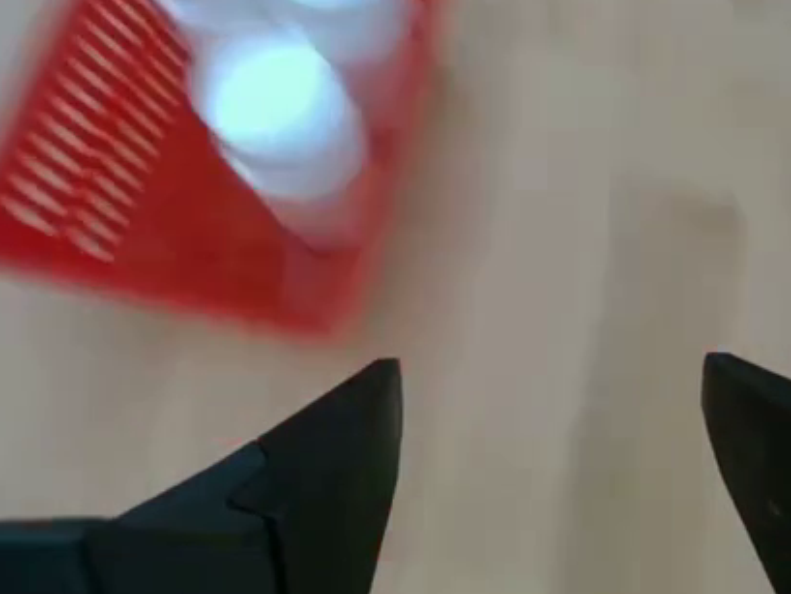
The length of the bottle at (273, 103) is what? In centimeters, please. Leave out the unit.
6.2

Report the depth value at the bottle at (273, 103). In centimeters, please. Leave out the unit.
16.0

Can the hand, opened 6.3 cm, get around the bottle at (273, 103)? (Y/N)
Y

